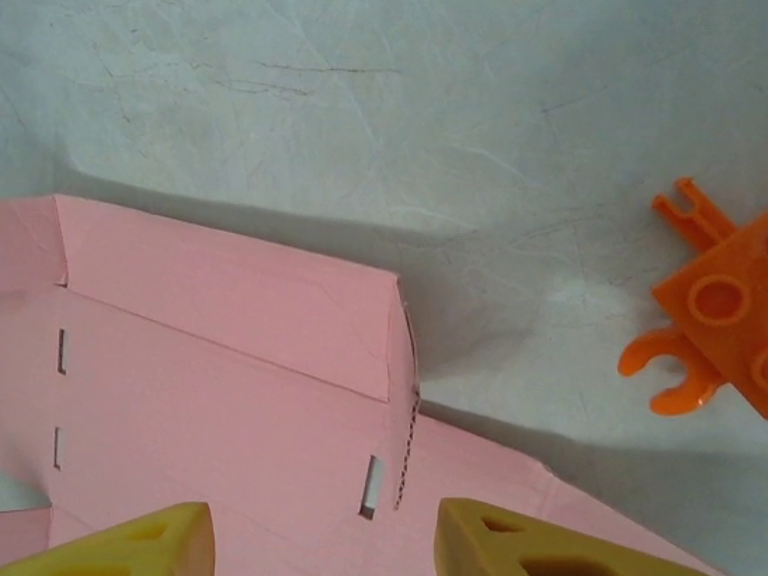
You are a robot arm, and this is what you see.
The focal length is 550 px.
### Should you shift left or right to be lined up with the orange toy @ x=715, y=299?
right

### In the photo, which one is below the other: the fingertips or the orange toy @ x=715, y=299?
the fingertips

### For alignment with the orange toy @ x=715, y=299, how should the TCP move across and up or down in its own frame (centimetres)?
7.4 right, then 3.1 up

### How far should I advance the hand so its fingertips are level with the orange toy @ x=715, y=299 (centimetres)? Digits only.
2.7

